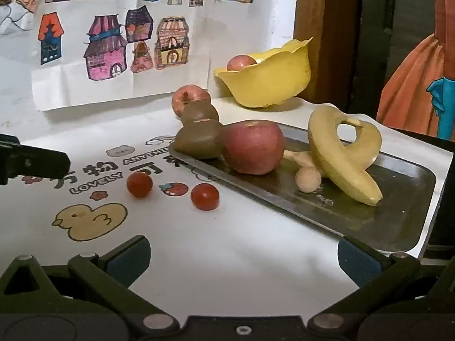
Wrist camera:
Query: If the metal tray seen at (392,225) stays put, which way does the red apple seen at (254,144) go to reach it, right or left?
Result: right
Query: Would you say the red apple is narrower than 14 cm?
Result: yes
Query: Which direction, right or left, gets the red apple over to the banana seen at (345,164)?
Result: right
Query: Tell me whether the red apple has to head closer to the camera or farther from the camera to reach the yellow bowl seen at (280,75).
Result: farther
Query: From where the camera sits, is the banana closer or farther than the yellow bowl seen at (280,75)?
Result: closer
